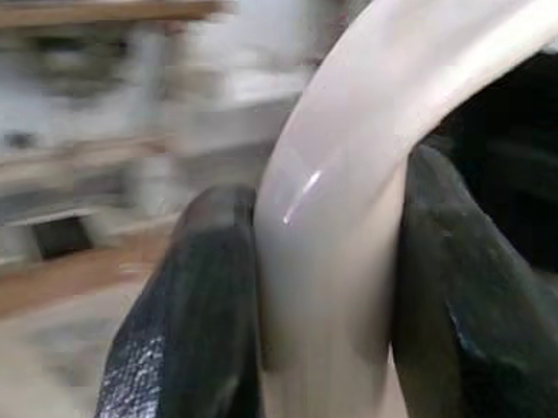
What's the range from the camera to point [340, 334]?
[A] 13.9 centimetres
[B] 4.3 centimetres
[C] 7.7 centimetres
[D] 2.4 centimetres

[C] 7.7 centimetres

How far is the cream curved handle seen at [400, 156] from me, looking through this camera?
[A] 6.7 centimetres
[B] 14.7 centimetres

[A] 6.7 centimetres

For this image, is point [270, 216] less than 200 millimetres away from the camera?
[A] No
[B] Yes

[B] Yes

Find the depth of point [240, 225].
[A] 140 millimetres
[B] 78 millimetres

[B] 78 millimetres

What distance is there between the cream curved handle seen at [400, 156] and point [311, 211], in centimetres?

1.2 centimetres.

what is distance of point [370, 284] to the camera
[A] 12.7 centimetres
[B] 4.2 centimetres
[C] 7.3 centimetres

[C] 7.3 centimetres

